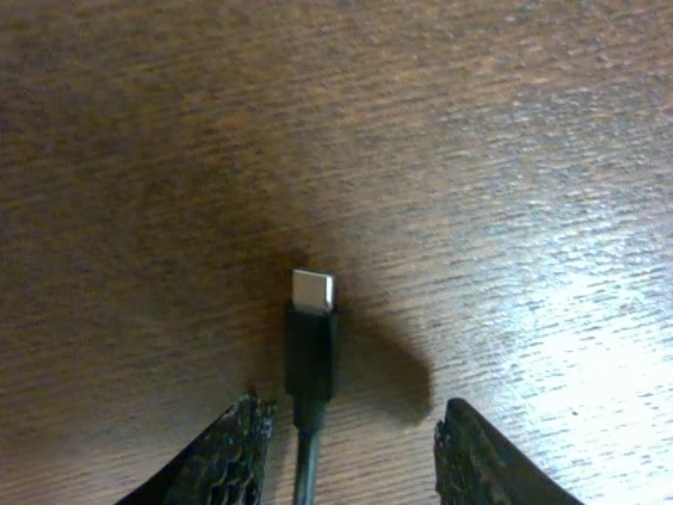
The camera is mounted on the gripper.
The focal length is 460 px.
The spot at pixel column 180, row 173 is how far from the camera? roughly 3.2 inches
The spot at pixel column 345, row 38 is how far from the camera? roughly 3.0 inches
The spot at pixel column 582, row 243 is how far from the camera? roughly 3.6 inches
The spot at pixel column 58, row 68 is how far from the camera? roughly 2.9 inches
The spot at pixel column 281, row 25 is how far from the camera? roughly 2.9 inches
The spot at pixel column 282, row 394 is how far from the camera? roughly 3.8 inches
